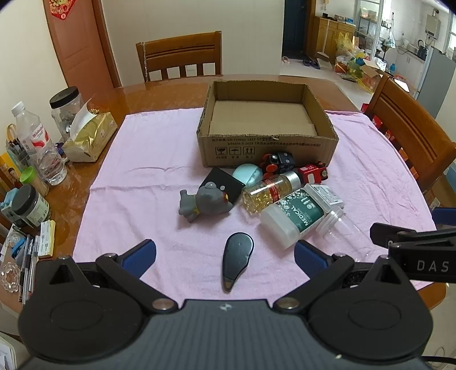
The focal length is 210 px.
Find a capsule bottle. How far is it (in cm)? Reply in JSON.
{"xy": [270, 190], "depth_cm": 31.3}
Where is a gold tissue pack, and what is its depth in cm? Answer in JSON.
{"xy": [89, 136], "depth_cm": 40.8}
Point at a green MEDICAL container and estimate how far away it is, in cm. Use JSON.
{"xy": [293, 216], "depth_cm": 28.5}
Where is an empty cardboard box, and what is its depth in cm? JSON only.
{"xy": [268, 143], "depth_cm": 34.9}
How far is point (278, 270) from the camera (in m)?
0.28
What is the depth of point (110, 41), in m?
1.55
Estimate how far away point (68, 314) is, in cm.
4.3
